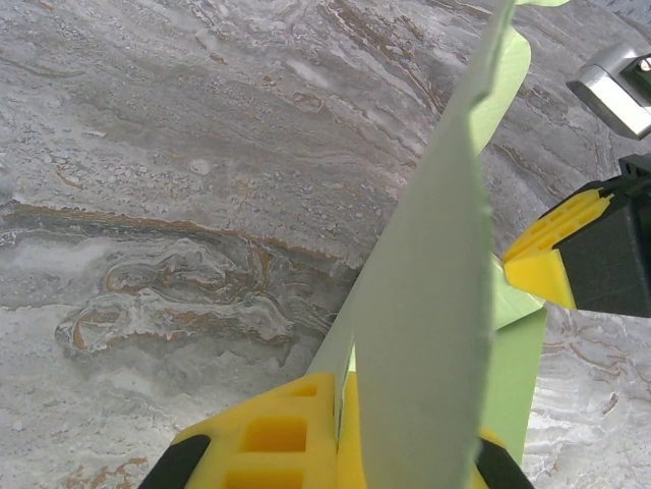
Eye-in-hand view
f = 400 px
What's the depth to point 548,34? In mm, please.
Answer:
474 millimetres
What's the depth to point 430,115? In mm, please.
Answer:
323 millimetres
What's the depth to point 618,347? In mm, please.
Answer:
314 millimetres
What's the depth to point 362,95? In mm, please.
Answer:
299 millimetres
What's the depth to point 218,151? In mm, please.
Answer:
231 millimetres
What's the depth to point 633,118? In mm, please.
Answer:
181 millimetres
